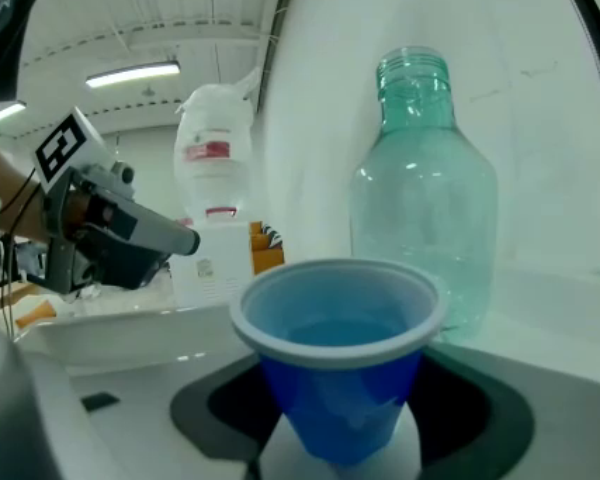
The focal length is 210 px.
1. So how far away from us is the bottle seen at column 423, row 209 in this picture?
About 126mm from the camera.
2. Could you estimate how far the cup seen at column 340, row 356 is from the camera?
Depth: 49mm.
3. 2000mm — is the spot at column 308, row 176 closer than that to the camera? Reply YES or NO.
YES
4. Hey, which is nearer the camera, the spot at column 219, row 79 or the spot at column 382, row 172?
The spot at column 382, row 172 is closer to the camera.
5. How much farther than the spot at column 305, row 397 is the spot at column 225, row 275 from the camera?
Roughly 661mm.
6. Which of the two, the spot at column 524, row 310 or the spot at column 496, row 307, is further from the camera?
The spot at column 496, row 307, I'd say.
